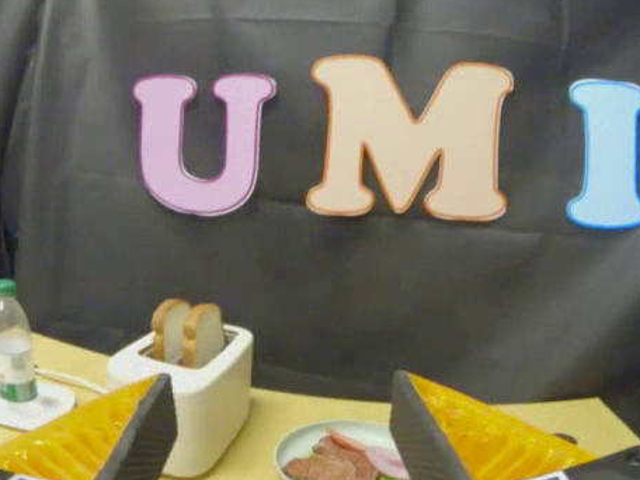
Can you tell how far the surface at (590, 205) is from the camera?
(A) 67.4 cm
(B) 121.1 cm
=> (A)
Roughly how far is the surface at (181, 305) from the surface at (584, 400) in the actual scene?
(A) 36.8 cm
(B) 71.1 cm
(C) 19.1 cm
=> (B)
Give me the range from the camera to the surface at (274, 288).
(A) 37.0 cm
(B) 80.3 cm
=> (B)
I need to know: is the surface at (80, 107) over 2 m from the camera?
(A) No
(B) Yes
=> (A)
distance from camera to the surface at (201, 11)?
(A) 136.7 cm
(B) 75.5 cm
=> (B)
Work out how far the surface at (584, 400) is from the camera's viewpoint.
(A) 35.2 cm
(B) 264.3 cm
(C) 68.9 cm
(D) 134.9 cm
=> (C)
